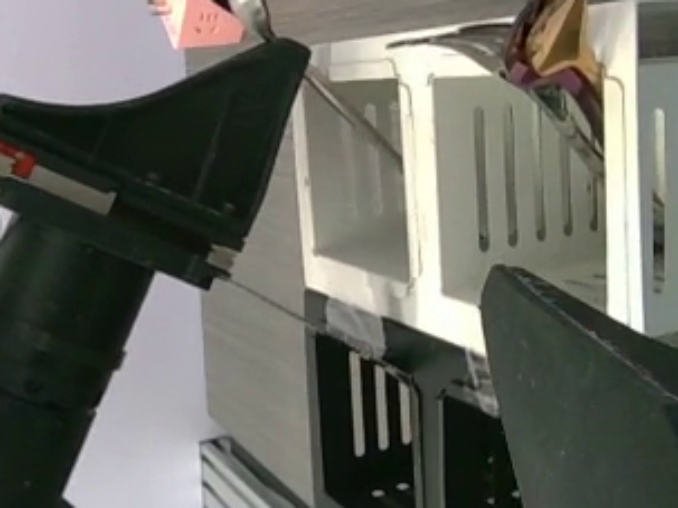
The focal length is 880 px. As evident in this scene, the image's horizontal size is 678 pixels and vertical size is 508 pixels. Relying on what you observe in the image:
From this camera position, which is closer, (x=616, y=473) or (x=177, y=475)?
(x=616, y=473)

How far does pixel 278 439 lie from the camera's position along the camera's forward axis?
778mm

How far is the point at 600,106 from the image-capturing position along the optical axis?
0.24 metres

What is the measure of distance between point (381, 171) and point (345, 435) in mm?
122

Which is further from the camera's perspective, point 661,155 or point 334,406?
point 334,406

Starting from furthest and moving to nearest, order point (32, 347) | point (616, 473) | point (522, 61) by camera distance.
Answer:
point (32, 347), point (522, 61), point (616, 473)

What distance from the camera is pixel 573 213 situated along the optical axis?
335 millimetres

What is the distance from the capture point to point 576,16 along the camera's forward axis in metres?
0.21

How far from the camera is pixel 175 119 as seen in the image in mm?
305

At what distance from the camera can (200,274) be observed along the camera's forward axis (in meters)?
0.29

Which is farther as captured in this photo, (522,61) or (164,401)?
(164,401)

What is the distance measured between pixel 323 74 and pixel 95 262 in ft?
0.43

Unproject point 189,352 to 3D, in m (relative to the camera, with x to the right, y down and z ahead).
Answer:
(-0.160, 0.103, 0.927)

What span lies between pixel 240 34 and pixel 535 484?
2.102ft

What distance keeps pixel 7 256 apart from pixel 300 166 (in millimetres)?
140

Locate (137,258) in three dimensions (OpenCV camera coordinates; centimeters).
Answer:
(-6.7, 0.1, 28.6)

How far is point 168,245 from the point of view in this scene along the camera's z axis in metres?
0.29

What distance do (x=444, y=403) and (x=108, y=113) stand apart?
15.4 cm

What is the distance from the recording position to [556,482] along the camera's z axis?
4.74 inches

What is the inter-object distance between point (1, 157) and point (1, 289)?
0.05 m

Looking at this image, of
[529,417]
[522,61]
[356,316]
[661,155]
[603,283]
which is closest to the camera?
[529,417]

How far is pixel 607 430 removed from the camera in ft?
0.34

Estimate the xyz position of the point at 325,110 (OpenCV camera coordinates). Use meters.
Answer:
(-0.006, -0.062, 0.376)
